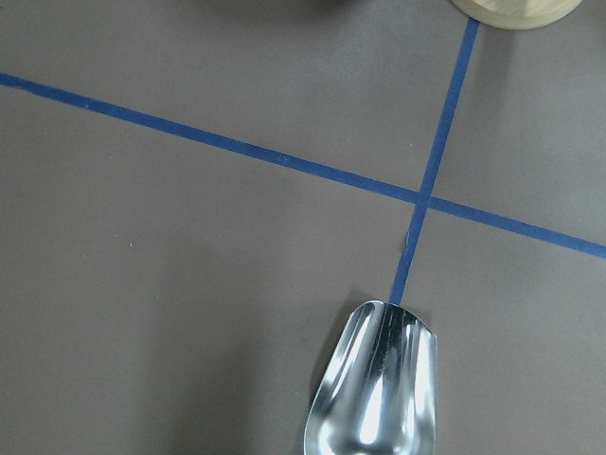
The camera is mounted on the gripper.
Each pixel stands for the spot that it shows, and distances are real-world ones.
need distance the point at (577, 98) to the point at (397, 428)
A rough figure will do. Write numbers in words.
Twelve inches
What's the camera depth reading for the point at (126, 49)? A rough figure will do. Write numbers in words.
Fourteen inches
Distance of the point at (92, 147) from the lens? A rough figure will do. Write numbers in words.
Fourteen inches
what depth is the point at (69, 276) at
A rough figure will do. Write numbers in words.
Fourteen inches
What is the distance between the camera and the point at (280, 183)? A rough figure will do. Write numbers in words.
Fourteen inches
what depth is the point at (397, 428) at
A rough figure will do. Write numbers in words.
Thirteen inches
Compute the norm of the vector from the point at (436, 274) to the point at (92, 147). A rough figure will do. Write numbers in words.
Twelve inches
